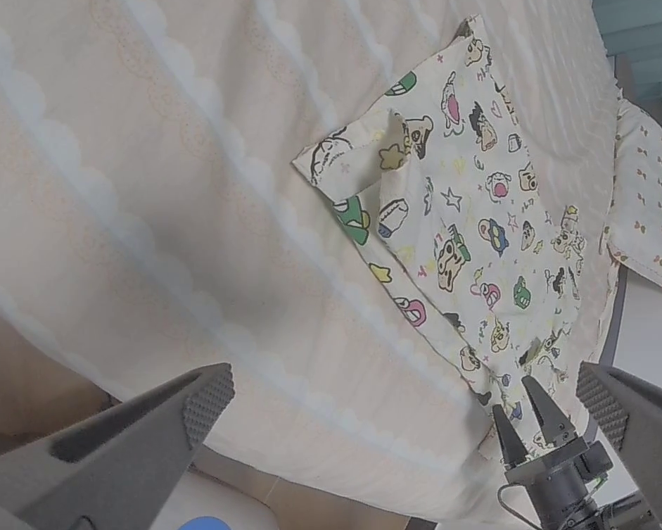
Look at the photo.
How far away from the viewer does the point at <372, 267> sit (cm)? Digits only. 28.0
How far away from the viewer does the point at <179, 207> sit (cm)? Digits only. 19.4
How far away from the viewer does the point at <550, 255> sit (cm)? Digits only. 50.3
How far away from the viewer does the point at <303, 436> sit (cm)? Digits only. 26.8
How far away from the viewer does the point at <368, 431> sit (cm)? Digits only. 30.4
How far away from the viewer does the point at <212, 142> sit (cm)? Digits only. 19.9
